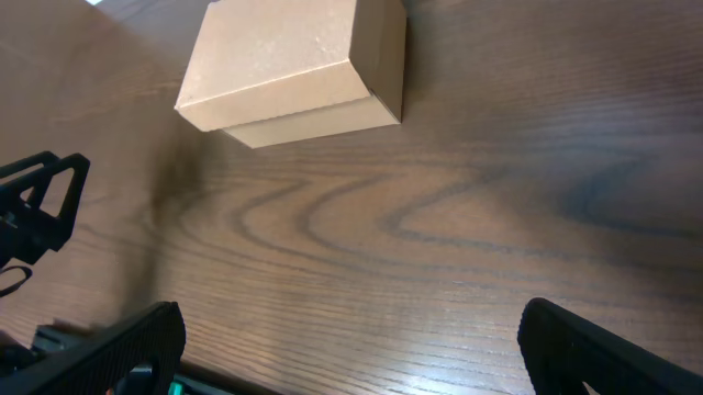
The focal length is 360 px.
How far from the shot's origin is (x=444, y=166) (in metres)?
0.304

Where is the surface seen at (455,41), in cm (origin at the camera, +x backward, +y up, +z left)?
(-33.7, 14.7, -10.2)

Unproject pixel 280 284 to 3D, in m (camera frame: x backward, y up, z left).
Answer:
(-0.353, -0.088, 0.067)

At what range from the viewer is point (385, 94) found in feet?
1.012

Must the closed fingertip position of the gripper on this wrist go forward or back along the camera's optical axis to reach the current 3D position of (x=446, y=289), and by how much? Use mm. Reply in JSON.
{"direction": "forward", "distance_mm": 179}

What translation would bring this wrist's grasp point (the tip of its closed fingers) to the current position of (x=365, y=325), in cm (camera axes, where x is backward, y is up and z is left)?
(-20.2, -7.3, -1.4)

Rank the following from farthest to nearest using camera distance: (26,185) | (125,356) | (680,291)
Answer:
(26,185)
(680,291)
(125,356)

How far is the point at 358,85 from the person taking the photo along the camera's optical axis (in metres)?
0.274

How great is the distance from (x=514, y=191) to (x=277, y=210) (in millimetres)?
233

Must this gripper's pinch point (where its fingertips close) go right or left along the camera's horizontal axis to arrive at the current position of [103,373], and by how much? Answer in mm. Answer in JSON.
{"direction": "left", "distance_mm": 46}

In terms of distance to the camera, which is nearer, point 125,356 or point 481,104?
point 125,356

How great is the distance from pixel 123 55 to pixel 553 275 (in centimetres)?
83.4

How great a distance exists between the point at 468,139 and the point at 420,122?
1.95 inches

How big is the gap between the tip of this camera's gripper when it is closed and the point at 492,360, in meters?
0.196

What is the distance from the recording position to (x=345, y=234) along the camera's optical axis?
333 millimetres

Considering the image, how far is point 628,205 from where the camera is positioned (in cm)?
23.2

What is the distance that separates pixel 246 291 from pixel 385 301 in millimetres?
157

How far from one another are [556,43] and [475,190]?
13.8 centimetres

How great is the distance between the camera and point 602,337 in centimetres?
7.0

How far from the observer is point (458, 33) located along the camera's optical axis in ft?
1.106

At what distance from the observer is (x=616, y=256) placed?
0.746 ft

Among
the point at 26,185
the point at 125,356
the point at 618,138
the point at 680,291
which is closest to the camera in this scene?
the point at 125,356

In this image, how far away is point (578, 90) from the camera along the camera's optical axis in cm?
26.9

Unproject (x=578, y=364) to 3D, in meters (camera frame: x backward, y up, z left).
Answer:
(-0.071, -0.034, -0.047)

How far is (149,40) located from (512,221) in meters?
0.722

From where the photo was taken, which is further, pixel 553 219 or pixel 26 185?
pixel 26 185
